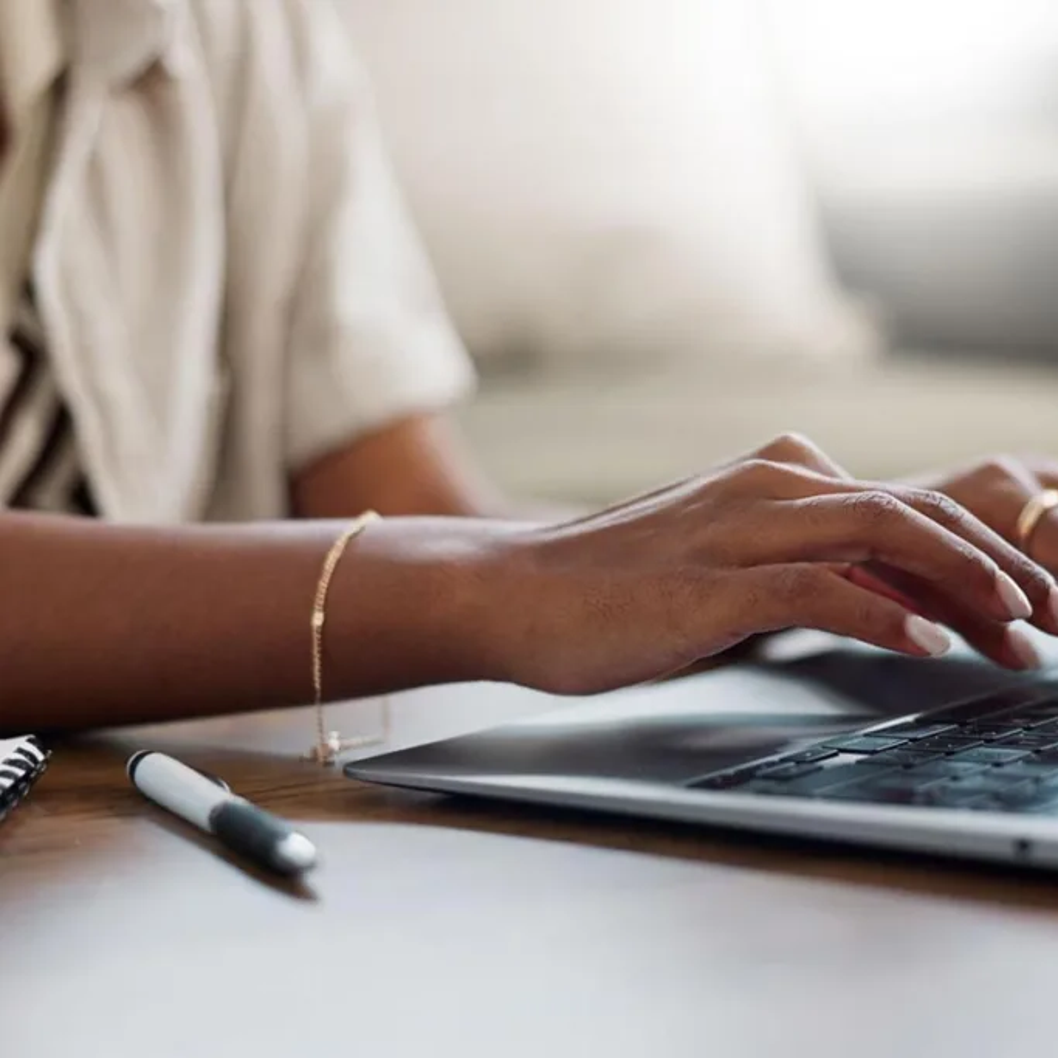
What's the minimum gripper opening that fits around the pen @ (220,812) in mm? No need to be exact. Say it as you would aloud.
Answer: Twelve millimetres
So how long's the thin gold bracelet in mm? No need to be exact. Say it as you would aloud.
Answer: Seventy-three millimetres
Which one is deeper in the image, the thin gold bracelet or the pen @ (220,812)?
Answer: The thin gold bracelet
